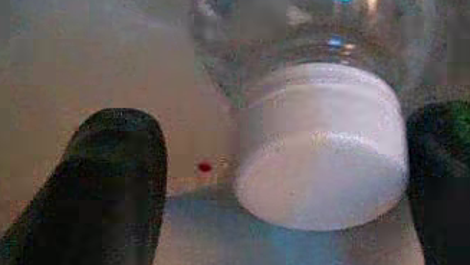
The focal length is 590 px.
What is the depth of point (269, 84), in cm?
9.4
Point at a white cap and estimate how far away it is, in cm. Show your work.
Location: (318, 150)
Opposite edges: (238, 139), (406, 154)
Size in pixels = √((406 - 238)² + (154 - 139)²) = 169 px
Physical size ≈ 2.6 cm
Distance from the camera = focal length × physical size / size in pixels = 590 × 2.6 / 169 = 9.1 cm
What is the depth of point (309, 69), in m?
0.093
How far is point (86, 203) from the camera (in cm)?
7.1
